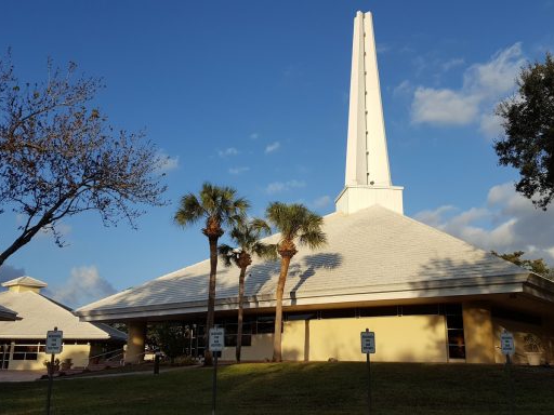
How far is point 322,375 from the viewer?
20345 mm

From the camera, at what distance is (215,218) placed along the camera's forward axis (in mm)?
25752

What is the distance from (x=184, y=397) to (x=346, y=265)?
510 inches

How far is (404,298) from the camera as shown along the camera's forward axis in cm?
2498

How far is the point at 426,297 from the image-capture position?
2449 centimetres

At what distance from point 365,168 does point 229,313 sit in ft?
53.0

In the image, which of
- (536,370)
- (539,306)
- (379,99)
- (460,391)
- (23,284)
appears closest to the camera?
(460,391)

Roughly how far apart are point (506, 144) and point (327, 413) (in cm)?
1143

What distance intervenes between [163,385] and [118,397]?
2488 millimetres

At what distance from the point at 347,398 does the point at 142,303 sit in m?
19.5

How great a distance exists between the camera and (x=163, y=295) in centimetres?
3409

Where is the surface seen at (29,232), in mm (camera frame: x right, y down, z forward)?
(-5070, 522, 12317)

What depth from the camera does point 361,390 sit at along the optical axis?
17.6 metres

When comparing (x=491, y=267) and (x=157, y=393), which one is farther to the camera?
(x=491, y=267)

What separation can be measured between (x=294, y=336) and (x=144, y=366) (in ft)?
26.5

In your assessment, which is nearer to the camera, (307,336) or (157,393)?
(157,393)

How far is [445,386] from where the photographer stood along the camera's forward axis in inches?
714

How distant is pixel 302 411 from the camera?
1495 centimetres

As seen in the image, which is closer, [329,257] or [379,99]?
[329,257]

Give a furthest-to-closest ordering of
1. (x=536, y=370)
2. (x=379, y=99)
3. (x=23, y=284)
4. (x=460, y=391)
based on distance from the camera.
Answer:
(x=23, y=284) → (x=379, y=99) → (x=536, y=370) → (x=460, y=391)

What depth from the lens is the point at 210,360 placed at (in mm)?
25756

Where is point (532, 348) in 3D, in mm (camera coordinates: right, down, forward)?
(12584, 6945, 28981)

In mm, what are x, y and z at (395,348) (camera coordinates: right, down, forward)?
(5420, 6459, 27090)
